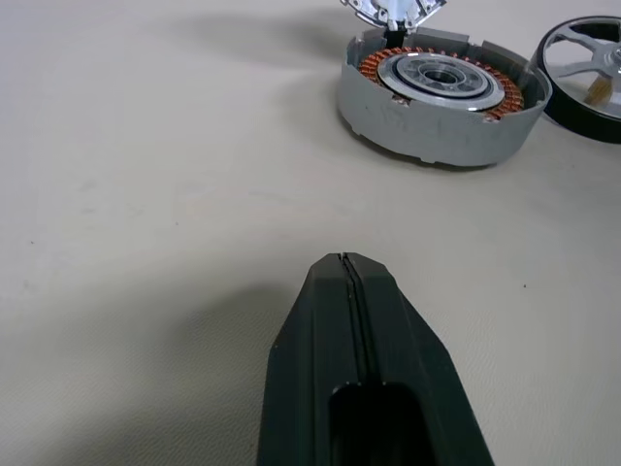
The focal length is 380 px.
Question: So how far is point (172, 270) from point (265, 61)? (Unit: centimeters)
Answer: approx 14.9 centimeters

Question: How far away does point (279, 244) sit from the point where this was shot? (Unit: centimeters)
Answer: It's 12.5 centimeters away.

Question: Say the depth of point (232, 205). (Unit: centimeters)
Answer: That's 13.6 centimeters.

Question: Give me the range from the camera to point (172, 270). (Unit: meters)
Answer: It's about 0.114 meters away.

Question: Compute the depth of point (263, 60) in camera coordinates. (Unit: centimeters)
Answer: 21.6 centimeters from the camera.

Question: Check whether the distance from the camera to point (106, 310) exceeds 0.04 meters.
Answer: yep

